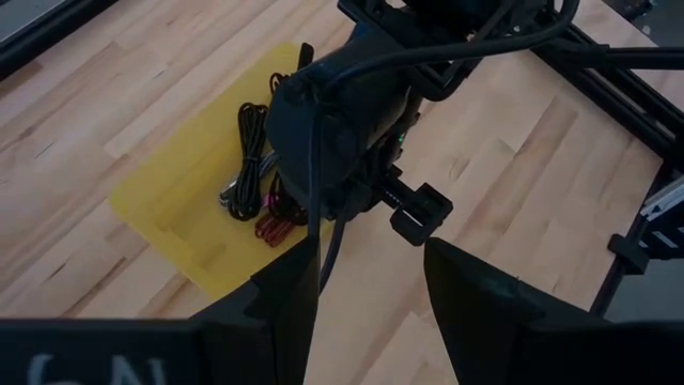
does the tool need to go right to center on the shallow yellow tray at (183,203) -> No.
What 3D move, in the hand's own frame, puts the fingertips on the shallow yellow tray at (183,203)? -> Left 7.7 inches, down 3.4 inches, forward 10.6 inches.
